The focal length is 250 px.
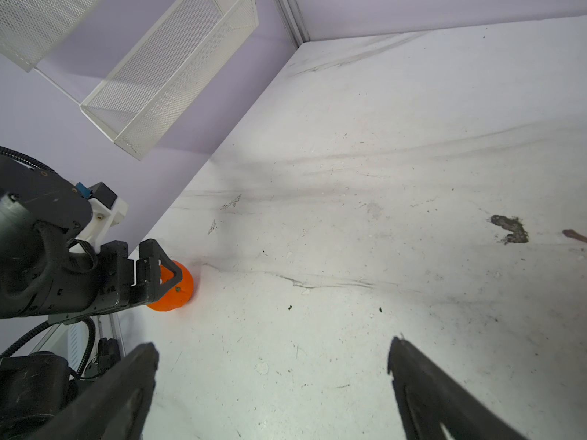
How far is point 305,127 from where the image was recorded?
468 mm

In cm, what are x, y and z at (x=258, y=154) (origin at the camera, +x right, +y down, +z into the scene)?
(-7.2, -12.4, 49.2)

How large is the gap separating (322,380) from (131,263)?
0.763ft

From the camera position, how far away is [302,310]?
0.974ft

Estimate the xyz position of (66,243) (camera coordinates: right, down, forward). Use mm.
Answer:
(-171, 16, 170)

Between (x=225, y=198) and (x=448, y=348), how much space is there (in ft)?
1.27

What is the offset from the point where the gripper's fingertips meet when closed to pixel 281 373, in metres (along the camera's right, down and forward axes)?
(-0.005, 0.107, 0.177)

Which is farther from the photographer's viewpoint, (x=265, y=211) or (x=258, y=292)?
(x=265, y=211)

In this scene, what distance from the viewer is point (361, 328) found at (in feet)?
0.86

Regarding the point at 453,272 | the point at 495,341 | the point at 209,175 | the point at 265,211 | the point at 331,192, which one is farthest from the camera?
the point at 209,175

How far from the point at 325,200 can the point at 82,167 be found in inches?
18.48

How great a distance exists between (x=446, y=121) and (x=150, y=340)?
20.59 inches

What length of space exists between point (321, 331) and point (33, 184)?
0.913 ft

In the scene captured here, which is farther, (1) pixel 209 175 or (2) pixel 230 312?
(1) pixel 209 175

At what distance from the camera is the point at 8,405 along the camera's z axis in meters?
0.23

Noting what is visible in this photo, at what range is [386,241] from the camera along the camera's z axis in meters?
0.29

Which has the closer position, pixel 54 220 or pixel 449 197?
pixel 54 220

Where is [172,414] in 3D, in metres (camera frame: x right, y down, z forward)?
(-0.155, 0.230, 0.302)

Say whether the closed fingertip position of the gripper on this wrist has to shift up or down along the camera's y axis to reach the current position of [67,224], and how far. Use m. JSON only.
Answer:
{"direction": "up", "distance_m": 0.046}

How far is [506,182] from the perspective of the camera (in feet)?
0.89

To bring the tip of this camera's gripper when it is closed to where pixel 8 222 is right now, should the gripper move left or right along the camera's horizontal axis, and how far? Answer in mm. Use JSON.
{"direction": "left", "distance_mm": 180}

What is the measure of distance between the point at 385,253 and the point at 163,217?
0.48 metres

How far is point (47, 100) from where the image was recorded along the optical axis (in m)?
0.38

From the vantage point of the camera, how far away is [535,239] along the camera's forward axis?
0.785 ft

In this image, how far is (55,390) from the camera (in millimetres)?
261

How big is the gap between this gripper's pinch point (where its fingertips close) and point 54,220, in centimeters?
17.7

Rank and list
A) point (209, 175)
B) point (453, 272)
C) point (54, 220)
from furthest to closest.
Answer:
point (209, 175)
point (453, 272)
point (54, 220)
